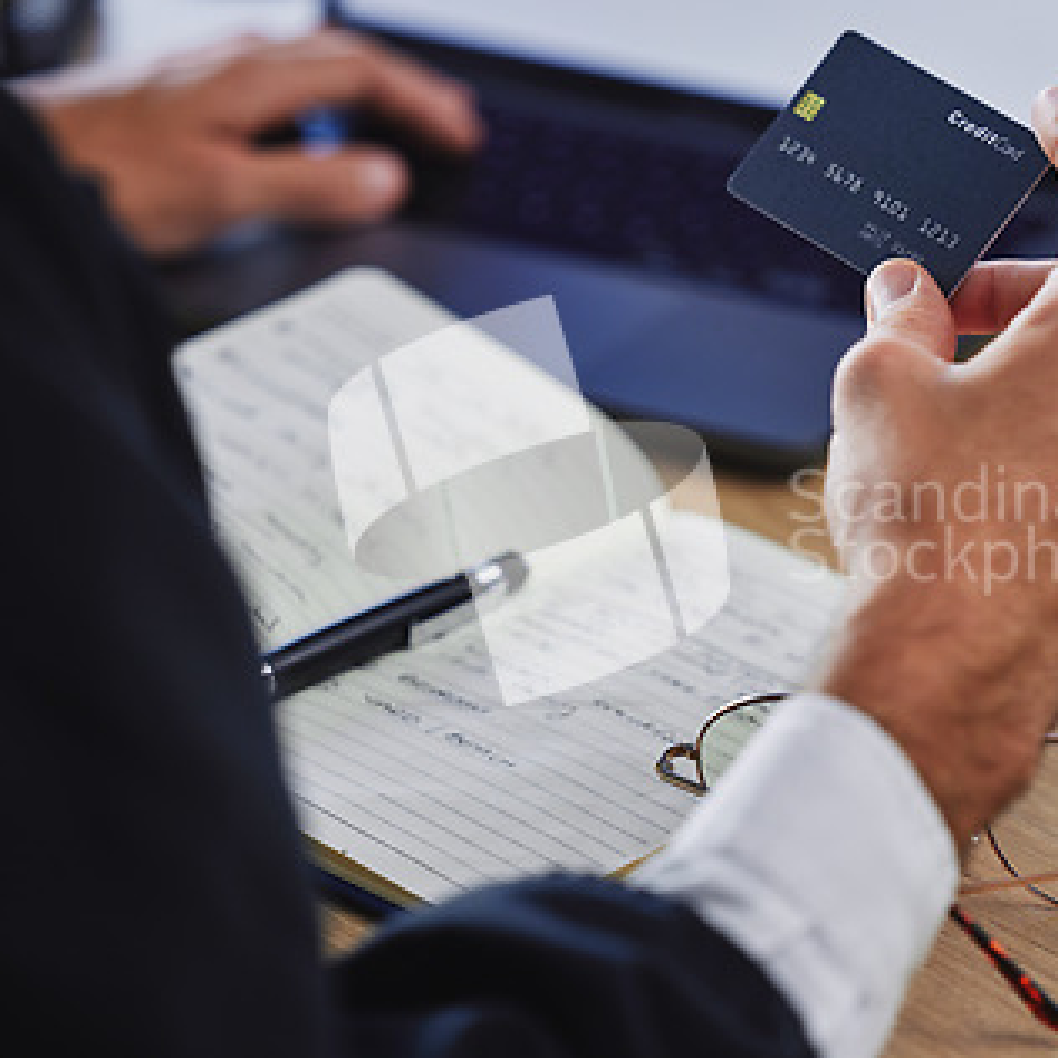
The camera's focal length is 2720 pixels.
Ignore everything else; how wide is the black pen, in cm? Format: JSON

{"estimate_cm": 1.3}

Ranking the laptop keyboard and the eyeglasses by distance from the camera, which comes out farther? Format: JSON

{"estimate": "laptop keyboard"}

What is the distance between the camera and the black pen, in cm? Format: JSON

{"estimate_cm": 78.3}

how wide the credit card located at column 888, row 165 is, in cm? Format: JSON

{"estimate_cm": 7.6}

